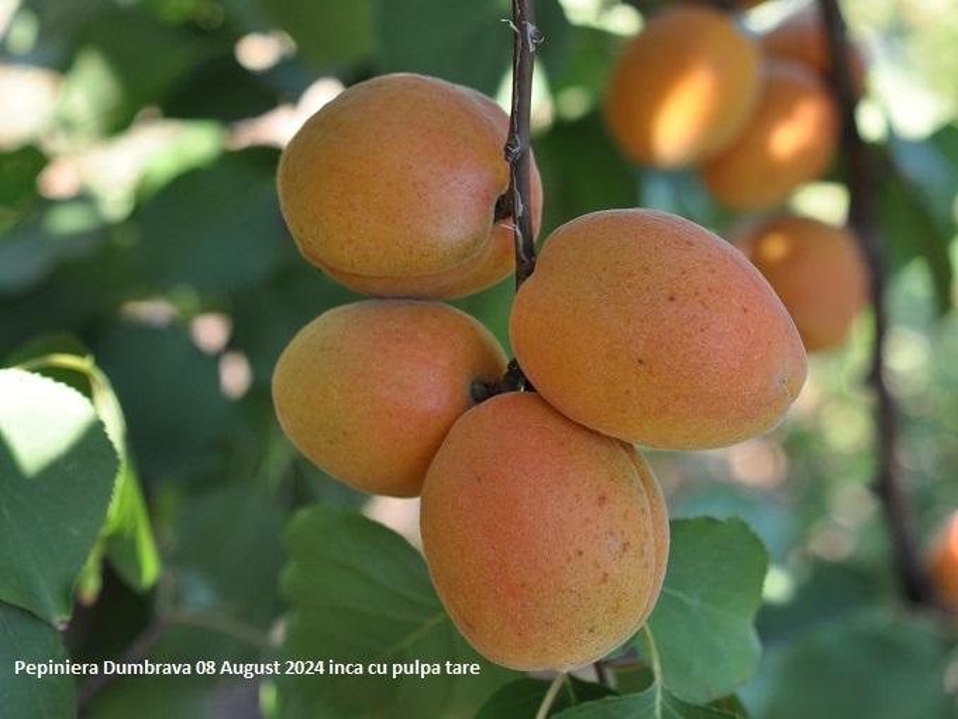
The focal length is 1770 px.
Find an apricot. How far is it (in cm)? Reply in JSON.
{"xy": [657, 332], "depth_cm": 32.3}
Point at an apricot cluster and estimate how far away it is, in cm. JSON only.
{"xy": [572, 337], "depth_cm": 32.6}
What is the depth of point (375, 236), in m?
0.349
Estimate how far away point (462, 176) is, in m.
0.351
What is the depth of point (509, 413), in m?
0.335
